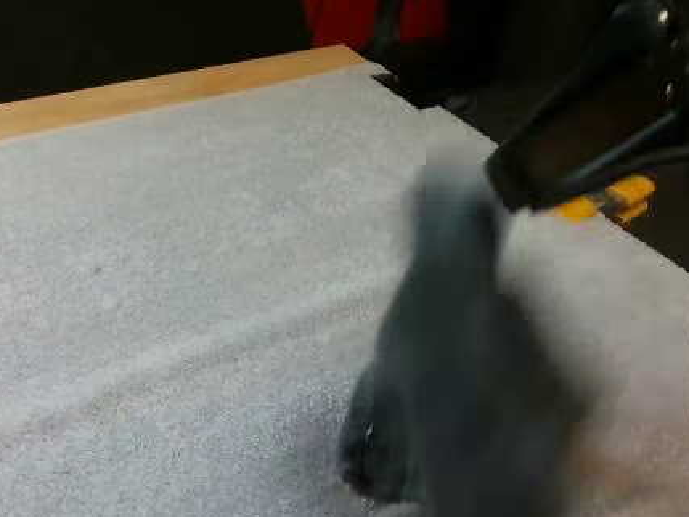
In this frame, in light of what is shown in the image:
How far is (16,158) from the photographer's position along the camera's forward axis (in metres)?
0.72

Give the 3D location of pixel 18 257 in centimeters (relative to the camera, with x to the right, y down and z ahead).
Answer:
(-20.1, 0.0, 62.2)

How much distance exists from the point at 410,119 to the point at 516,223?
0.572ft

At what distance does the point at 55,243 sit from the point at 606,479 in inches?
14.62

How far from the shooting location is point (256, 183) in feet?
2.43

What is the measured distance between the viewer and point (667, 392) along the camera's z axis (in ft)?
1.99

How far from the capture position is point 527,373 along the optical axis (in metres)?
0.35

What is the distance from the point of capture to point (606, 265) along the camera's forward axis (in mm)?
722

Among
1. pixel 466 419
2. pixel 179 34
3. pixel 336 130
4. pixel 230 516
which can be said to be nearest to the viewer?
pixel 466 419

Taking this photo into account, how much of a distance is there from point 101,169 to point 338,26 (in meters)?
0.95

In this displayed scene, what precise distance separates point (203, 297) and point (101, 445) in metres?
0.14

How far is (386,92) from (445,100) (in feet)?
0.22

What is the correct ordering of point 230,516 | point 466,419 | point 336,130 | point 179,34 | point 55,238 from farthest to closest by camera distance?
1. point 179,34
2. point 336,130
3. point 55,238
4. point 230,516
5. point 466,419

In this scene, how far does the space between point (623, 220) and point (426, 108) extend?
210mm

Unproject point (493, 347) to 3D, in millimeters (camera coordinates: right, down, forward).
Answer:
(54, 32, 347)

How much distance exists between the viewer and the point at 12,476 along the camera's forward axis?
48.5cm

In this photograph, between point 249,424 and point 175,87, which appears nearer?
point 249,424

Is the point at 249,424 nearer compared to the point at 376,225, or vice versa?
the point at 249,424

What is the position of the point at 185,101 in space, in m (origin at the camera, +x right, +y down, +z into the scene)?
(-0.131, -0.129, 0.827)

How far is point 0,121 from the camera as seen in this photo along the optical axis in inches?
29.80

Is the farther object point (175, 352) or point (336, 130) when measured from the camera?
point (336, 130)

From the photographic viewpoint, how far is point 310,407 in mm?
551

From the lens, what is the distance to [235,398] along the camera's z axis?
1.801 ft
